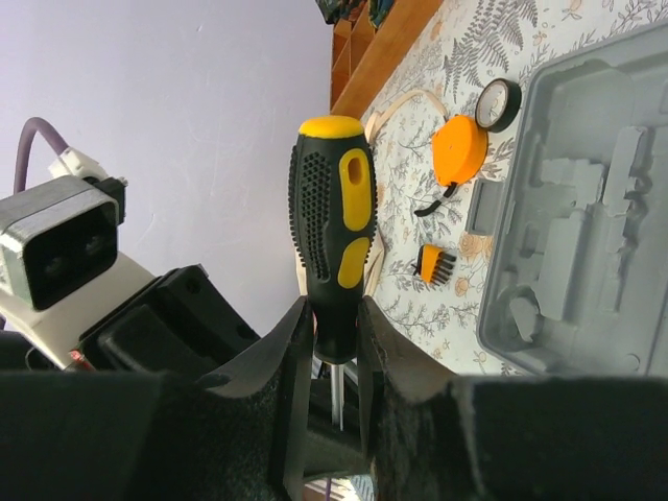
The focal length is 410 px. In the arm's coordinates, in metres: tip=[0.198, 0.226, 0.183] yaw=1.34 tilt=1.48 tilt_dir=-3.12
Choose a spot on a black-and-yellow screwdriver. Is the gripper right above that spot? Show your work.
Black-and-yellow screwdriver: at (332, 177)
Where the gripper would land: (656, 339)
Gap right in the picture ≈ 0.048 m, ignoring height (the point only appears left of the landing spot because of the viewpoint)
Gap up in the picture ≈ 0.020 m
Picture right, in the arm's axes = (cos(yaw), sin(yaw)) = (cos(1.34), sin(1.34)) = (0.229, 0.973)
Picture up, in the arm's axes = (-sin(yaw), cos(yaw)) = (-0.973, 0.229)
Move = gap right × picture right + gap up × picture up = 0.048 × (0.229, 0.973) + 0.020 × (-0.973, 0.229) = (-0.008, 0.051) m
Goal = tip + move = (0.198, 0.226) + (-0.008, 0.051) = (0.190, 0.277) m
Length of the move = √((-0.008)² + 0.051²) = 0.052 m
Lined up (within 0.02 m)? 0.052 ≥ 0.02, so no
